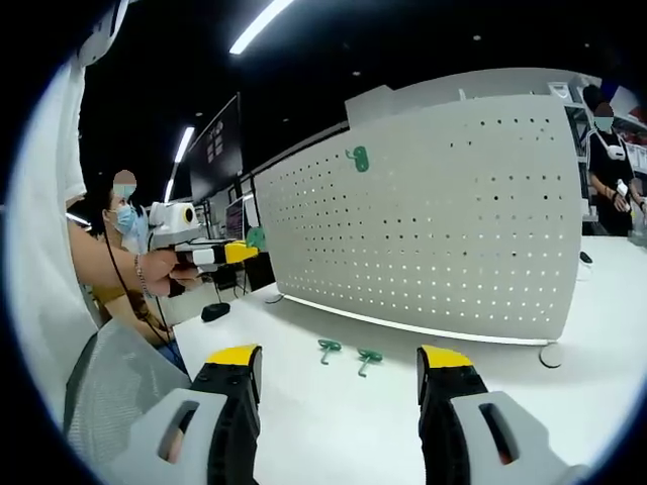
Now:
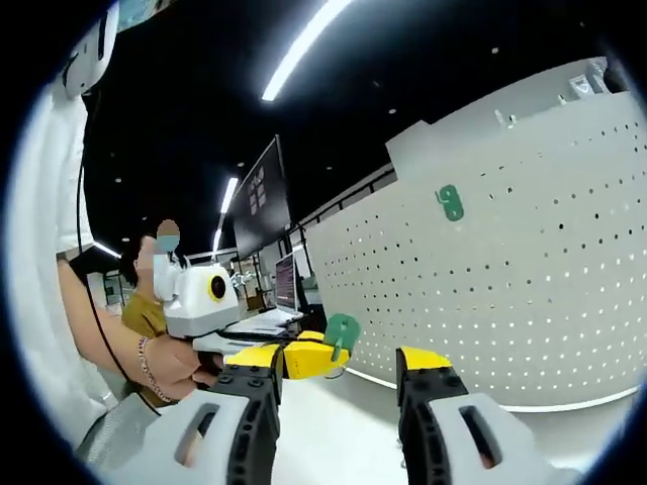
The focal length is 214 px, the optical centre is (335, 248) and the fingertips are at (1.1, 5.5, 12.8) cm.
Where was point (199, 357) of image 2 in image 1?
[178, 257]
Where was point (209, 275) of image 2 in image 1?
[184, 207]
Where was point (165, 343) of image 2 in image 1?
[154, 253]
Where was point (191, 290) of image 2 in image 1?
[174, 216]
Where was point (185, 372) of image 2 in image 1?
[166, 270]
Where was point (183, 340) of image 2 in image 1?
[167, 248]
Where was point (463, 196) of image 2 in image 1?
[370, 156]
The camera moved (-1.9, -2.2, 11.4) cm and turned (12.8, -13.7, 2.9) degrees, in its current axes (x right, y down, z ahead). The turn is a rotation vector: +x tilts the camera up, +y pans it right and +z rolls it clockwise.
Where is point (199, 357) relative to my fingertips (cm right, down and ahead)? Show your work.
In image 1: (178, 257)
Lens distortion: too large to triangulate
Depth by eye ~ 14.1 cm
Right of the camera ~ -11.8 cm
Down from the camera ~ 9.5 cm
From the fingertips = (right, down, depth) - fingertips = (-11.8, 9.5, 14.1) - (1.1, 5.5, 12.8) = (-12.9, 4.0, 1.3) cm
Between the fingers? no
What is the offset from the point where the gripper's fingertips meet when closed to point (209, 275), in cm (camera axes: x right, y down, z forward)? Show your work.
In image 1: (184, 207)
Lens distortion: too large to triangulate
Depth by eye ~ 17.6 cm
Right of the camera ~ -11.8 cm
Down from the camera ~ 2.5 cm
From the fingertips = (right, down, depth) - fingertips = (-11.8, 2.5, 17.6) - (1.1, 5.5, 12.8) = (-12.9, -3.0, 4.8) cm
Between the fingers? no
